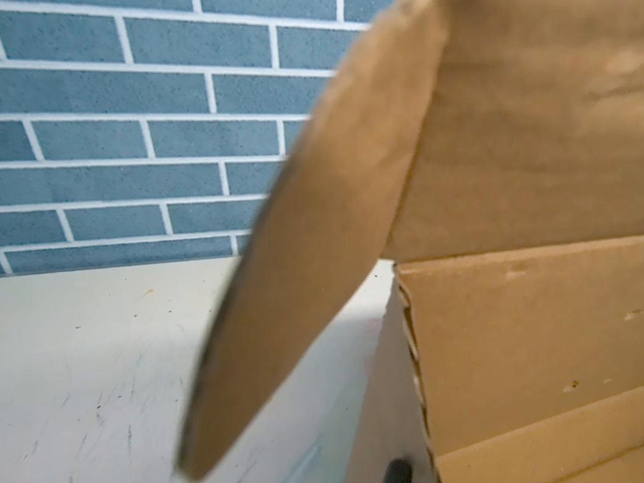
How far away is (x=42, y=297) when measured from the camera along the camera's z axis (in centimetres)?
43.2

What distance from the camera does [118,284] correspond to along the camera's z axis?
44.2cm

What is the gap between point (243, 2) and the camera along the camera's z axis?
1.280 ft

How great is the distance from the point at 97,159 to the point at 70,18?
0.381 feet

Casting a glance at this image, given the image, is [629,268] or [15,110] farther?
[15,110]

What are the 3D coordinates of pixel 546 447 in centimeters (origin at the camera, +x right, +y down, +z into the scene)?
(13.1, 11.2, 21.6)

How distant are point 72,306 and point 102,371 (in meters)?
0.094

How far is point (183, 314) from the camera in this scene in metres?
0.400

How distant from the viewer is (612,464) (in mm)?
253

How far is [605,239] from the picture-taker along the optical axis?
9.6cm

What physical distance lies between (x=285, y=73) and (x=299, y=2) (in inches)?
2.43

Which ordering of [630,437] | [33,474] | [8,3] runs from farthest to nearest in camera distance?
1. [8,3]
2. [33,474]
3. [630,437]

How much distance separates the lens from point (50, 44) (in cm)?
40.3

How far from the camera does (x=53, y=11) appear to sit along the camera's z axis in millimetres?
391

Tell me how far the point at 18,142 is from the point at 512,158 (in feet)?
1.599

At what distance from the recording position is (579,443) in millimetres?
226

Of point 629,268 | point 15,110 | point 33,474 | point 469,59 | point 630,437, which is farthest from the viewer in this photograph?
point 15,110

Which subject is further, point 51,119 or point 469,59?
point 51,119

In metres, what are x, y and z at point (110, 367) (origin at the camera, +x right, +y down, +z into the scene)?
(-0.155, 0.089, 0.356)

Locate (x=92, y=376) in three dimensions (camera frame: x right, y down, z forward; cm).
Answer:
(-16.4, 9.4, 35.0)

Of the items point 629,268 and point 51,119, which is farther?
point 51,119

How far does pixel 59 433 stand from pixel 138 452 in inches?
2.27

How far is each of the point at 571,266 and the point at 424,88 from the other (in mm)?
78
